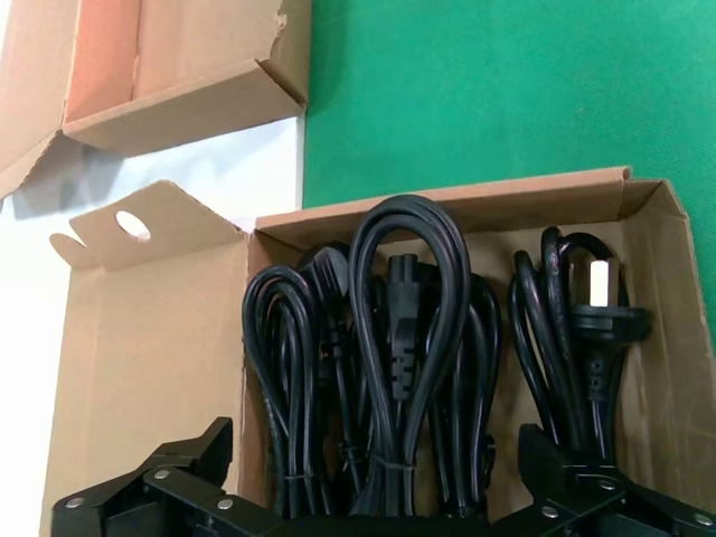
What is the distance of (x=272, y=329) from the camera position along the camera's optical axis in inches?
8.74

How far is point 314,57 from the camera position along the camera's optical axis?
11.26 inches

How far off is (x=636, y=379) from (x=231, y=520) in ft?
0.573

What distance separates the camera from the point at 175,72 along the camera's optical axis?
0.331 m

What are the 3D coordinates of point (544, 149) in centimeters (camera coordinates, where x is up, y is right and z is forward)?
(5.9, 9.6, 22.1)

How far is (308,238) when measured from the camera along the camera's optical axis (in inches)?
9.45

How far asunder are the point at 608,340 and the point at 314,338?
12.5cm

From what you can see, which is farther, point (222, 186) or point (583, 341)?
point (222, 186)

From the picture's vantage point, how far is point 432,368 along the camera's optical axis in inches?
7.04

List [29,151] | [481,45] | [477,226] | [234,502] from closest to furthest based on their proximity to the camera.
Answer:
[234,502]
[477,226]
[481,45]
[29,151]

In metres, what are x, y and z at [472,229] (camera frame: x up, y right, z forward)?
(0.018, 0.059, 0.220)

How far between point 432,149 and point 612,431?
0.161m

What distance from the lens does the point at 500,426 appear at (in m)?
0.204

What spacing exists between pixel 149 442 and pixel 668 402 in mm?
265

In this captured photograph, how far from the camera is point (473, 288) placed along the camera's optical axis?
0.198 meters

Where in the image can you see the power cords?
(403, 358)

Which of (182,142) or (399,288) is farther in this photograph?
(182,142)

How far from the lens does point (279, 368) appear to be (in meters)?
0.221
